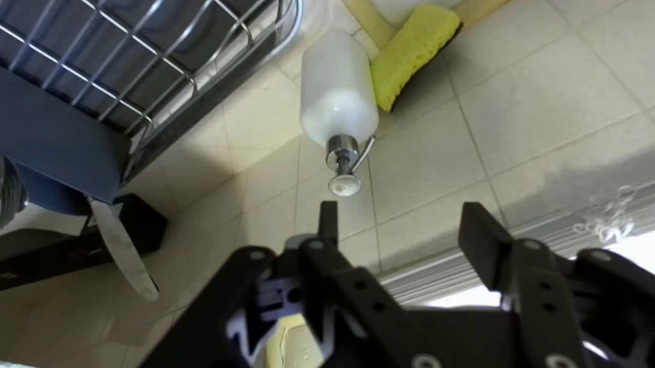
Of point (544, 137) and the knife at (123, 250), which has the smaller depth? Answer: Point (544, 137).
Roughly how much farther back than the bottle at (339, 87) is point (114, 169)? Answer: 0.09 m.
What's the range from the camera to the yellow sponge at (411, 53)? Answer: 0.38 m.
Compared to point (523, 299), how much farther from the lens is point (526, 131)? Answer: 0.22 m.
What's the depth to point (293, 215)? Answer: 0.46 m.
